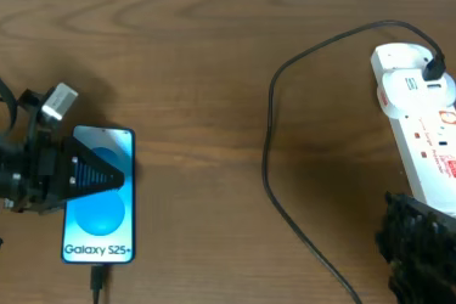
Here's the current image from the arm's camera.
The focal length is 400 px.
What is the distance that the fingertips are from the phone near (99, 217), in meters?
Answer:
around 0.360 meters
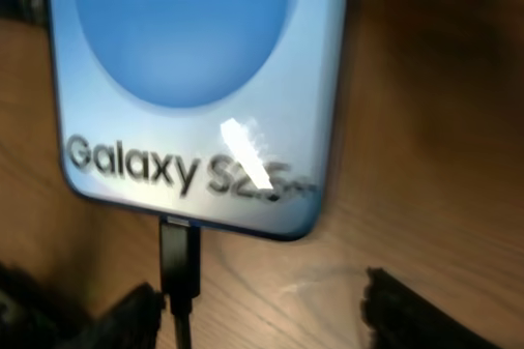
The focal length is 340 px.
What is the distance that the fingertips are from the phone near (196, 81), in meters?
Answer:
around 0.063 meters
